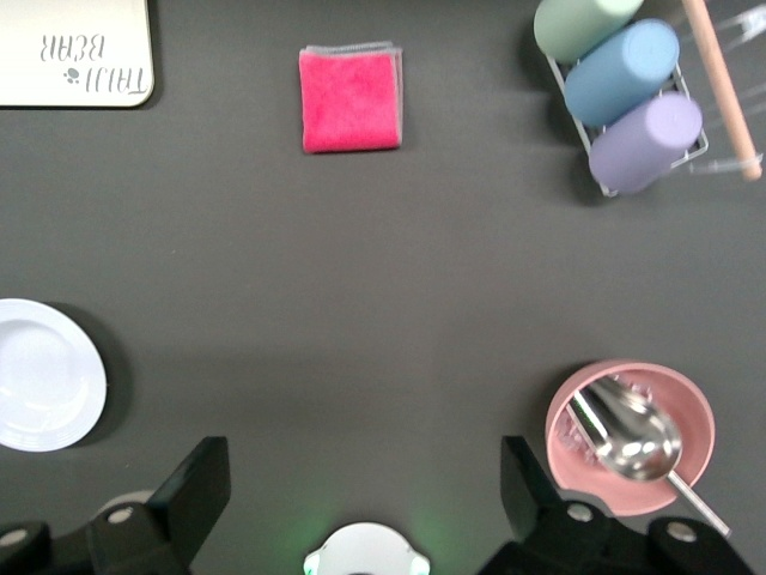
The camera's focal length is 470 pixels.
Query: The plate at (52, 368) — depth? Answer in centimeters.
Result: Depth: 65.0 cm.
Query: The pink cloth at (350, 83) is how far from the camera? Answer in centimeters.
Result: Close to 55.0 cm.
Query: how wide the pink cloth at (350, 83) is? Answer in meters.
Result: I'd estimate 0.118 m.
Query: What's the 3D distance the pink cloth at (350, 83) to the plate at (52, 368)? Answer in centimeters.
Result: 56.8 cm
